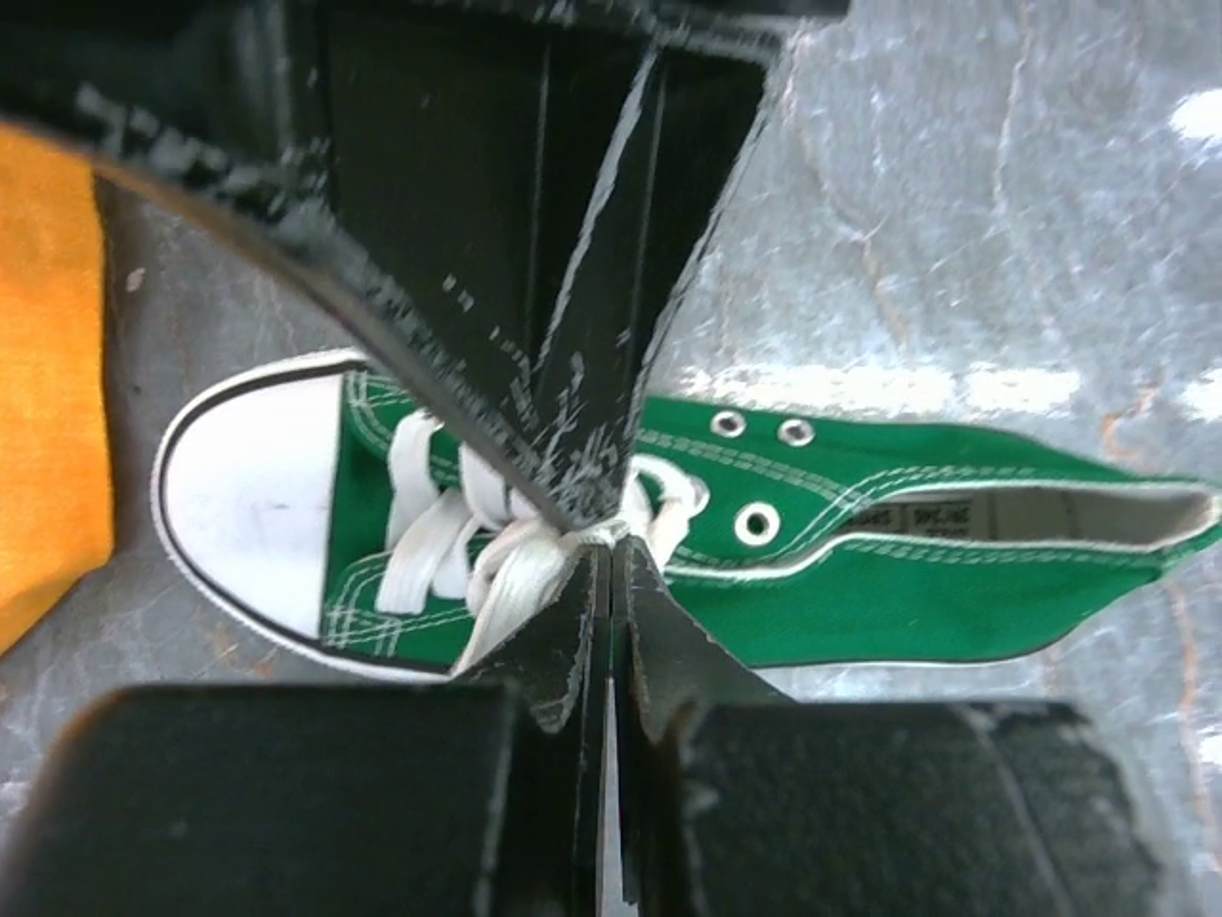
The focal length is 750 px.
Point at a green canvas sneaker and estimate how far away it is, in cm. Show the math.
Position in the image: (325, 511)
Edge pixels: (153, 488), (1107, 604)
Span in pixels = sqrt((1107 - 153)^2 + (604 - 488)^2) = 961 px
Real span: about 24.2 cm
Depth = focal length * real span / span in pixels = 750 * 24.2 / 961 = 18.9 cm
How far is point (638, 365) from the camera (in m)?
0.120
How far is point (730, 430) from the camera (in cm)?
19.3
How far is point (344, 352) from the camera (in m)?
0.207
